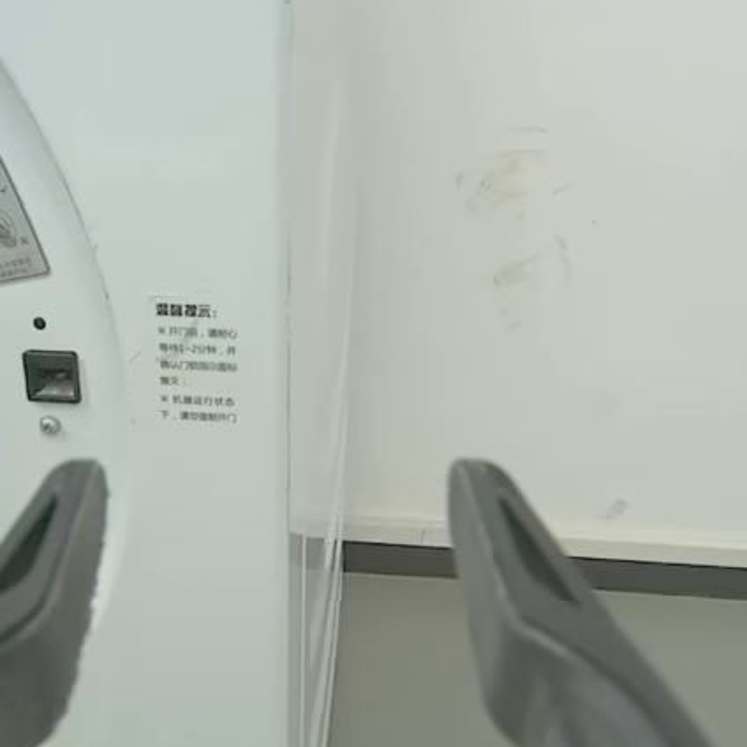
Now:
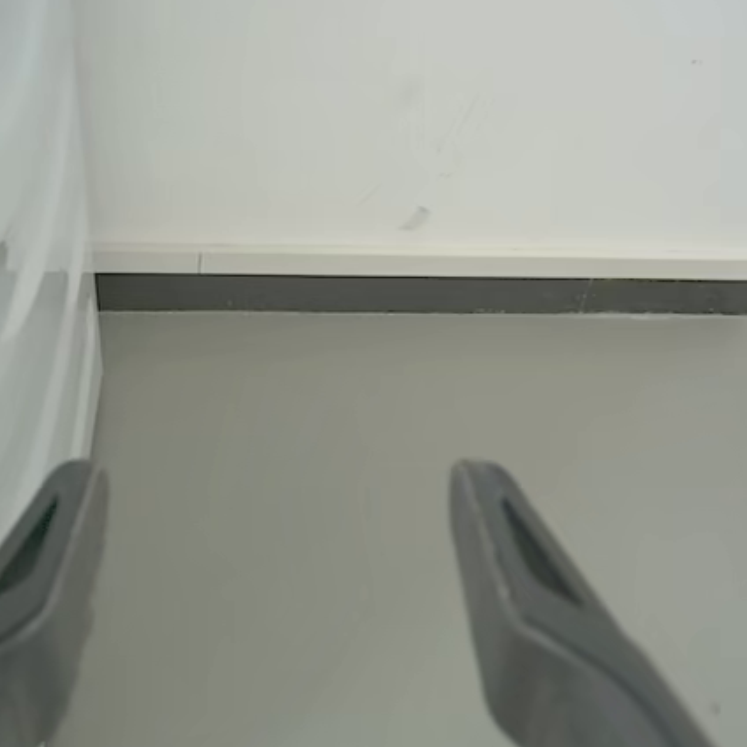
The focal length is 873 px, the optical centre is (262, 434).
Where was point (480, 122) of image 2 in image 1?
[672, 436]
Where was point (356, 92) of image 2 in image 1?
[565, 410]
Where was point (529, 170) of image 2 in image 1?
[718, 475]
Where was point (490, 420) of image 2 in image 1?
[690, 695]
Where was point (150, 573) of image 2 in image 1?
out of view
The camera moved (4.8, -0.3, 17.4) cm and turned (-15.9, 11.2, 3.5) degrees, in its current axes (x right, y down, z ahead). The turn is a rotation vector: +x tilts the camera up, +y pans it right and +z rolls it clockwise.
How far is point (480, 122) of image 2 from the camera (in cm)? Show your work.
Same point in image 1: (672, 436)
Lens distortion: small
With the camera's turn undone = (672, 436) rotated by (15.9, -11.2, -3.5) degrees = (482, 176)
Shift in y = 176 - 122 = 54 px
Pixels from centre = 176 - 434 = -258 px
Depth = (focal length × move down - pixels from centre × move ahead) / shift = (873 × (-0.3) - (-258) × 17.4) / 54 = (-261.9 - (-4489.2)) / 54 = 4227.3 / 54 = 78.3 cm
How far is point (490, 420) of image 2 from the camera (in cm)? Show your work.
Same point in image 1: (690, 695)
Lens distortion: small
With the camera's turn undone = (690, 695) rotated by (15.9, -11.2, -3.5) degrees = (489, 417)
Shift in y = 417 - 420 = -3 px, too small to triangulate
Depth ≈ 78.5 cm
